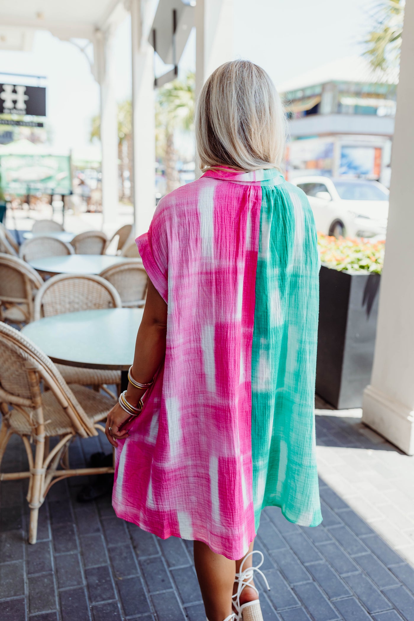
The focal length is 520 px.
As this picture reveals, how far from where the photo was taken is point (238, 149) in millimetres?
1188

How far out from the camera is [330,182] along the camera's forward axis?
11.0m

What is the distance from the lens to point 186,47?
16.2 ft

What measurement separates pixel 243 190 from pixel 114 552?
1.55 metres

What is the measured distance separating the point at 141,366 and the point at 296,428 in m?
0.44

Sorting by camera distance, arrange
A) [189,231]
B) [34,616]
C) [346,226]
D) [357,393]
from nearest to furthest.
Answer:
[189,231] < [34,616] < [357,393] < [346,226]

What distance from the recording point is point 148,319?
4.16ft

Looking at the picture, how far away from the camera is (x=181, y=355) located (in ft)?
4.04

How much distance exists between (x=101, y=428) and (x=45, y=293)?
1.05 m

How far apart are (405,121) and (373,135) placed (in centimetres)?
3664

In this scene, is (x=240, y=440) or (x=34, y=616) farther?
(x=34, y=616)

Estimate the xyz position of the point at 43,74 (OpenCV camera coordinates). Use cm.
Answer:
(-294, -425, 933)

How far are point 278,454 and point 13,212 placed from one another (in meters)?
10.3

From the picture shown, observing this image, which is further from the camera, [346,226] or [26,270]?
[346,226]

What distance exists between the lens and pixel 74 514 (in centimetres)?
225

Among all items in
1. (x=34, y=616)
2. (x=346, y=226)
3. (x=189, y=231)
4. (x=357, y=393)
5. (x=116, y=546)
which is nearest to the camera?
(x=189, y=231)

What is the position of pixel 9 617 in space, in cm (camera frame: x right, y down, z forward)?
(-65, 100, 169)

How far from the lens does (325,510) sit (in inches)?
91.8

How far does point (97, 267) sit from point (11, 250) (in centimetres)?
155

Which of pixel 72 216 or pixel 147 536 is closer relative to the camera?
pixel 147 536

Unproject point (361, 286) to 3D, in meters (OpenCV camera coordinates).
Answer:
(0.96, -0.15, 3.23)

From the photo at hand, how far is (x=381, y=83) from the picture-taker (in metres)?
7.77

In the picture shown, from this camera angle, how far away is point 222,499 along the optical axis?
1.26m
